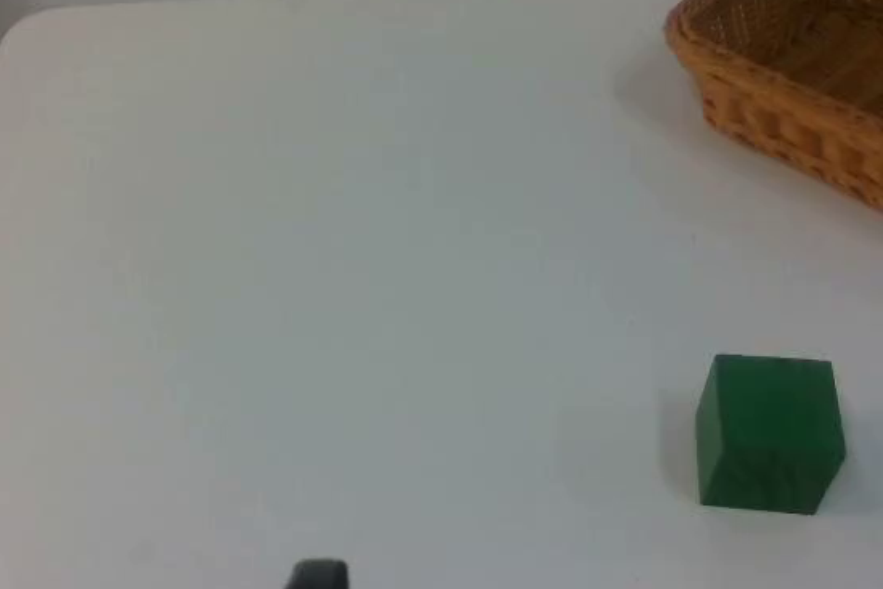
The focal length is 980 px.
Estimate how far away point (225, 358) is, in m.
0.519
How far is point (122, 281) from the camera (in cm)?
56.1
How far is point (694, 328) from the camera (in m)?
0.508
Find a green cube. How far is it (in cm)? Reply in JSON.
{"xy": [768, 432], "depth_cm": 40.9}
